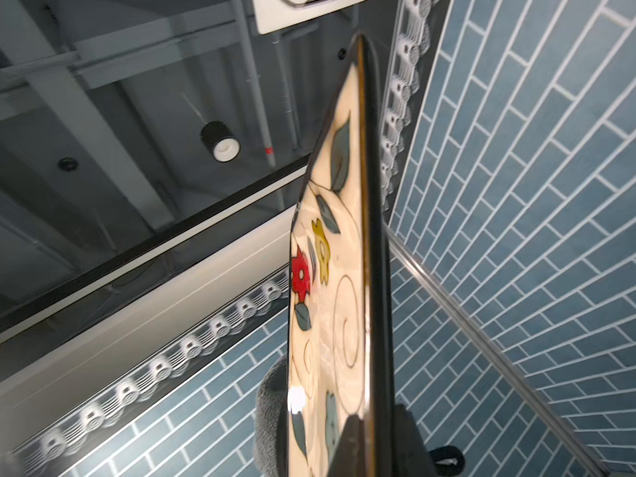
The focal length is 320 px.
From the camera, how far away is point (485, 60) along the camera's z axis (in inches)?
18.41

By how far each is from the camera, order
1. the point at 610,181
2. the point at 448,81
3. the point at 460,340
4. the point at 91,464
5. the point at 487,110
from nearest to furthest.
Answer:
the point at 610,181, the point at 487,110, the point at 448,81, the point at 91,464, the point at 460,340

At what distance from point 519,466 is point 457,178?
685 millimetres

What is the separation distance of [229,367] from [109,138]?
137.2cm

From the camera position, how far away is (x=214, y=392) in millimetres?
792

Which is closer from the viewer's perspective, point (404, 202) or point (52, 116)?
point (404, 202)

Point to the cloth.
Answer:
(269, 416)

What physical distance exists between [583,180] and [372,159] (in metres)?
0.516

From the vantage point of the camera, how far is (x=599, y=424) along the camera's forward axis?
0.617 m

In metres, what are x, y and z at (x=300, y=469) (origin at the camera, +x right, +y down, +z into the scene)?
(-0.008, 0.112, 0.167)

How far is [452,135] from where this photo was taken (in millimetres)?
593

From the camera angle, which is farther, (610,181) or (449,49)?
(449,49)

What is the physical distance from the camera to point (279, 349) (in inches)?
32.63

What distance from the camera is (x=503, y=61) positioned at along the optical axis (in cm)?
44.5

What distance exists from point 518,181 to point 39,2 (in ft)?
5.902

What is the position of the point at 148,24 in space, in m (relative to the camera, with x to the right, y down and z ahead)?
(-0.693, -0.844, 1.498)

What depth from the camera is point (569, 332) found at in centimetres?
57.2

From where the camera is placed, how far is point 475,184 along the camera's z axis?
602mm
